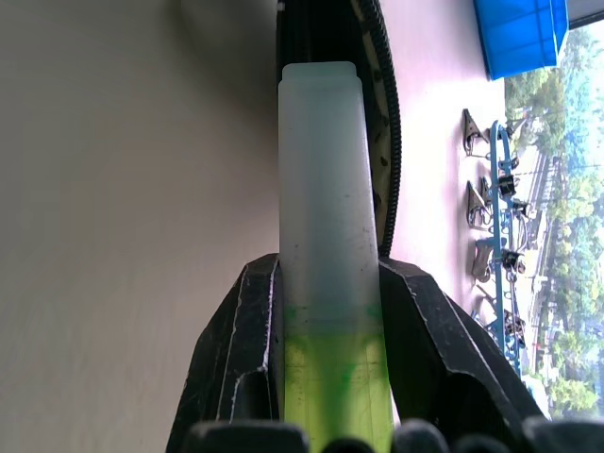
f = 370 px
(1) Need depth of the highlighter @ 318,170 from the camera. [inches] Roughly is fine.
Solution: 4
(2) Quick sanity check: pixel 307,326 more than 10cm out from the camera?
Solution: No
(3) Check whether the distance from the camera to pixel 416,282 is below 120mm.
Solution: Yes
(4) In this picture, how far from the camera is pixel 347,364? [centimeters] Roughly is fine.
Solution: 8
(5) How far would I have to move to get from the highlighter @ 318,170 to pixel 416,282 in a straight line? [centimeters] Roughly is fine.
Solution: 4
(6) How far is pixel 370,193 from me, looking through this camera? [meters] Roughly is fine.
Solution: 0.09
